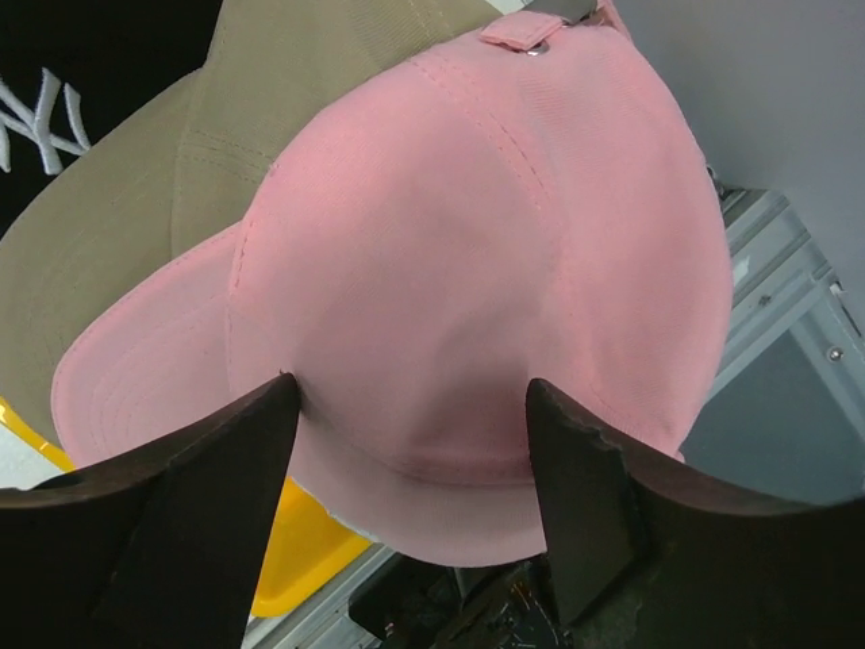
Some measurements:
Query: From the camera's view, does the gripper sit left or right of the pink cap at (493, 219)?
Result: left
Query: which way from the jaws is the tan cap at (179, 172) in the image, right or left?
Result: left
Query: To reach the pink cap at (493, 219), which vertical direction in the picture must the pink brim at (142, 375) travel?
Result: up
Query: The tan cap at (179, 172) doesn't move. Which direction in the frame, up or down, does the pink brim at (142, 375) have to travel to reach it?
Result: up
Query: which way do i move the gripper sideways to get away from the yellow tray at (311, 546)?
Result: right
Query: Does the gripper move away from the pink brim at (142, 375) when it travels right?
Result: yes
Query: Along the camera's depth axis, is the pink brim at (142, 375) farther or closer than the yellow tray at (311, 546)?
Result: closer
Query: To bring the pink cap at (493, 219) over to the yellow tray at (311, 546), does the robot need to move it down or up in the image?
Result: down
